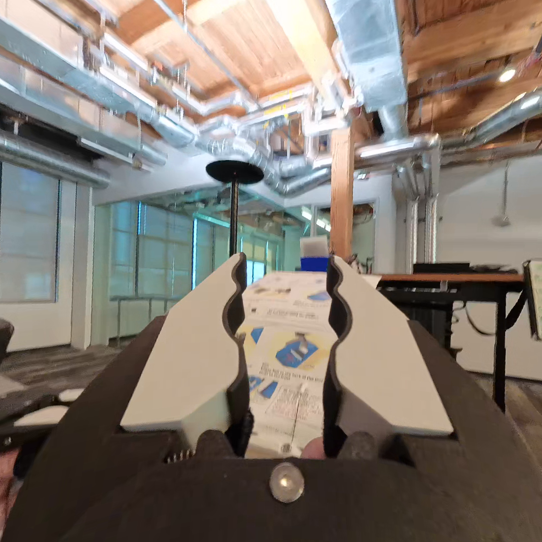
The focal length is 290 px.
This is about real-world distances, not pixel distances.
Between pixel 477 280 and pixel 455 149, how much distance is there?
2.479 metres

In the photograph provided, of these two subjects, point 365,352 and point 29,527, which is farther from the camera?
point 365,352

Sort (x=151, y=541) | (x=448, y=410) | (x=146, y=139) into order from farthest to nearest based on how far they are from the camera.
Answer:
(x=146, y=139), (x=448, y=410), (x=151, y=541)

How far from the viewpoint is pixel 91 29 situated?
2.886m

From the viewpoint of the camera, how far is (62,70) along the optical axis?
252.4 centimetres

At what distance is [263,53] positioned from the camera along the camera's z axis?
3003mm

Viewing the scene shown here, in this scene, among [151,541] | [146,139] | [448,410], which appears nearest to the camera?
[151,541]

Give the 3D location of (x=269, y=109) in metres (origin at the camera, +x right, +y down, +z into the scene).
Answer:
(-0.005, -1.732, 3.197)

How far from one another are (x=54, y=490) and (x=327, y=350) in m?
0.403

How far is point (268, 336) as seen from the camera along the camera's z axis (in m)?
0.484

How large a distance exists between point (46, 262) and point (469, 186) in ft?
21.037

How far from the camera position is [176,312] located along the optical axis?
3.79 inches

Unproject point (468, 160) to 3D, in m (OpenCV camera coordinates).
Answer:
(2.593, -1.440, 3.707)

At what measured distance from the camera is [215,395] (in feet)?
0.220

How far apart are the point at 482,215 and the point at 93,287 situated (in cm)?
610.3

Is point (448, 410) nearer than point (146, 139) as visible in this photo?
Yes

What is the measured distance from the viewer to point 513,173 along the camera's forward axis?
3625 mm

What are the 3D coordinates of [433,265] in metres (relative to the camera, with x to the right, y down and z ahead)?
(0.823, -0.022, 1.406)

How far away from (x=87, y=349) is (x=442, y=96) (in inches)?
242.13

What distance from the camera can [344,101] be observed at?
8.242 feet

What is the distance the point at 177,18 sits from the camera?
2179mm

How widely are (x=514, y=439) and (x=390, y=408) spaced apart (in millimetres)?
25

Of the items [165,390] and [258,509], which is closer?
[258,509]
